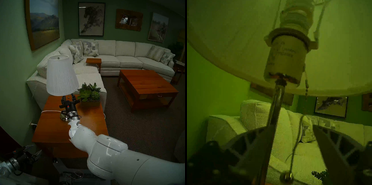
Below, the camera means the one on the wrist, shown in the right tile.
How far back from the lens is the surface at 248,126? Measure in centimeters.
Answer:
Around 61.2 cm
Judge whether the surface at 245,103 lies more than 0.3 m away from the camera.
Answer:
Yes
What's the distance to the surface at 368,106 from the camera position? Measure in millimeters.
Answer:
Around 2193 mm
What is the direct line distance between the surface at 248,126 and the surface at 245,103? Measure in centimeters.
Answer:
Around 13.7 cm
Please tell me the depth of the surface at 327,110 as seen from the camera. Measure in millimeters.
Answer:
Around 2517 mm
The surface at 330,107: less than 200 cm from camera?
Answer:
No
